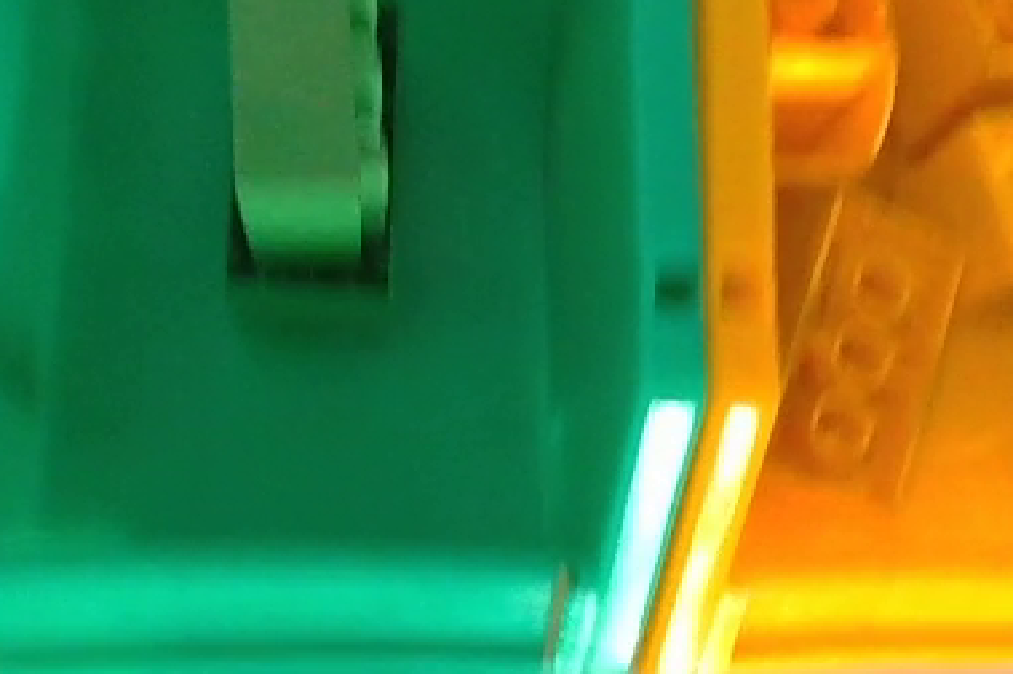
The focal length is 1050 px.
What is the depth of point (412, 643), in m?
0.18
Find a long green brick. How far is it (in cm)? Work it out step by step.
Pixel: (311, 92)
Endpoints: (232, 69), (384, 64)
Span in pixels = √((384 − 232)² + (69 − 64)²) = 152 px
Physical span ≈ 2.5 cm
Depth = focal length × physical span ÷ span in pixels = 1050 × 2.5 ÷ 152 = 17.3 cm
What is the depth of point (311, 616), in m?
0.17
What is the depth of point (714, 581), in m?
0.17
